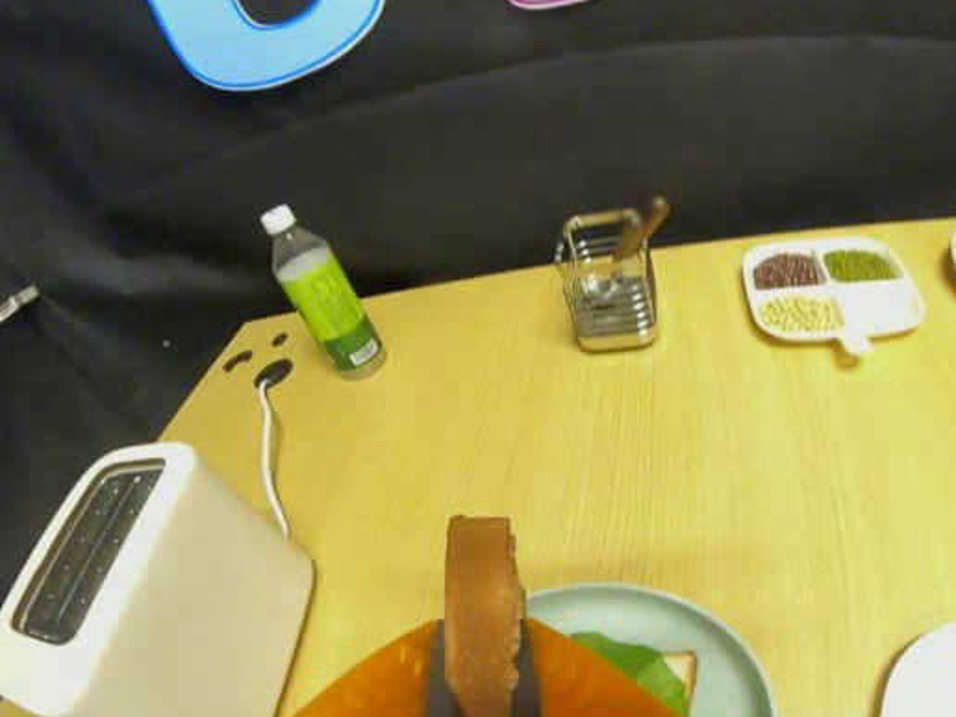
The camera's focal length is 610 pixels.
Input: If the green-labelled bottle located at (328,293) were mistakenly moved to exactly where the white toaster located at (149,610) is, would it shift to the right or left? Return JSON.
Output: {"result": "left"}
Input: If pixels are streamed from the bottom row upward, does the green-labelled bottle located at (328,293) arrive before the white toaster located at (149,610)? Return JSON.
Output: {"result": "no"}
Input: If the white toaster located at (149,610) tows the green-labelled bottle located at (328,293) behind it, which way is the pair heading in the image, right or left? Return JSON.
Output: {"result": "left"}
